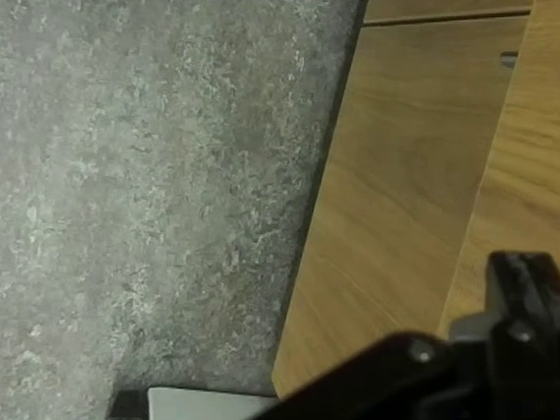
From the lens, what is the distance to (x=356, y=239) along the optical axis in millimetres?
726

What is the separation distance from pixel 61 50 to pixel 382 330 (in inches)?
22.32

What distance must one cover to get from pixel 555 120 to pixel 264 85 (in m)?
0.765

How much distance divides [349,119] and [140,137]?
292mm

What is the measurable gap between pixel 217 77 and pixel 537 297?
868 mm

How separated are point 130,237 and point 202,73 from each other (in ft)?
0.781

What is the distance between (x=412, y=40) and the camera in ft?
2.260

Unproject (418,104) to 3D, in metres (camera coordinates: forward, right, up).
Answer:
(0.641, 0.125, 0.095)

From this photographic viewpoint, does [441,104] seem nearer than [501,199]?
No

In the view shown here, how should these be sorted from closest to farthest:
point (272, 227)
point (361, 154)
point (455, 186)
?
point (455, 186)
point (361, 154)
point (272, 227)

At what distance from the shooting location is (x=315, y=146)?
1.015 meters

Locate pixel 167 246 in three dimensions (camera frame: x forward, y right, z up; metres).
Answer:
(1.009, -0.149, -0.049)

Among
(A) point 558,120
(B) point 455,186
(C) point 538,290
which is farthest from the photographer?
(B) point 455,186

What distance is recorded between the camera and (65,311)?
1005mm

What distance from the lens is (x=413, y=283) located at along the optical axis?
56.6 centimetres

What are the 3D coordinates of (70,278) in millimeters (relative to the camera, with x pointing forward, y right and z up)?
(996, -270, -90)

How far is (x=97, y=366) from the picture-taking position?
1027 millimetres

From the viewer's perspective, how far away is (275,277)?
1.045 metres

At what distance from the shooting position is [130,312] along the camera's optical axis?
1.019 meters

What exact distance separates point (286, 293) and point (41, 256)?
1.072ft

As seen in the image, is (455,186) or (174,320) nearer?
(455,186)

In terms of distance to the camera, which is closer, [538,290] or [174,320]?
[538,290]

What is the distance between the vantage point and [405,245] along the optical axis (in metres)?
0.601
